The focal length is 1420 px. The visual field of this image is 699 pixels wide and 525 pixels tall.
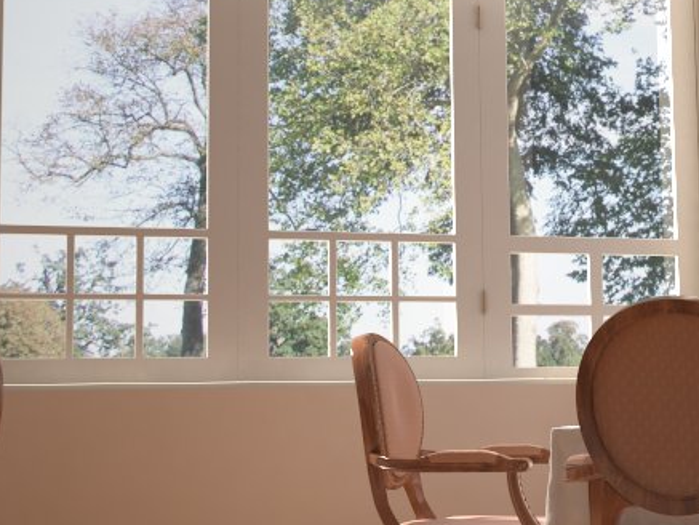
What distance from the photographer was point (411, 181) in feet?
15.8

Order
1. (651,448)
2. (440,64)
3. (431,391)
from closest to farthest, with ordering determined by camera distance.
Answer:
(651,448) < (431,391) < (440,64)

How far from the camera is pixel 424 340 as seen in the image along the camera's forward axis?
15.6 ft

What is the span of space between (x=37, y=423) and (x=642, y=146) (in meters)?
2.27

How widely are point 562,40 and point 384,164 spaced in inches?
31.7

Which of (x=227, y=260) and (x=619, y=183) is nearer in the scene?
(x=227, y=260)

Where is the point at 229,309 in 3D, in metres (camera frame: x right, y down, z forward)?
(-0.38, 0.15, 4.62)

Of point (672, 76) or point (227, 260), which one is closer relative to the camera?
point (227, 260)

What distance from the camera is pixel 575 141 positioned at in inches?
195

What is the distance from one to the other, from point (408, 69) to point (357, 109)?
0.77 feet

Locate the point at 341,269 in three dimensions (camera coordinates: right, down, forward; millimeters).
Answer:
(-24, 24, 4727)

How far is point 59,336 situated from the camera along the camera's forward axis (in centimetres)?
451

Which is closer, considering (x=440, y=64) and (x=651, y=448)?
(x=651, y=448)

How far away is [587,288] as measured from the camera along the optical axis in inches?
194

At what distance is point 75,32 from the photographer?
4617 mm

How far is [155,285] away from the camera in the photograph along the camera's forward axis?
15.1 ft

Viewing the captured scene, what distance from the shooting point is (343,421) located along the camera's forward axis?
4515mm

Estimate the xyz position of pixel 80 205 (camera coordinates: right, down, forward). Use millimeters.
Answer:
(-841, -180, 4565)

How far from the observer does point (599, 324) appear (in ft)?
16.1

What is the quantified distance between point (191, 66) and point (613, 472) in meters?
2.48

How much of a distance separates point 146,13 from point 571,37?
1482mm

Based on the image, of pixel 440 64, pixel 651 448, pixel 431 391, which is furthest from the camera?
pixel 440 64

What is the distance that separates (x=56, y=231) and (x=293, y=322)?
31.4 inches
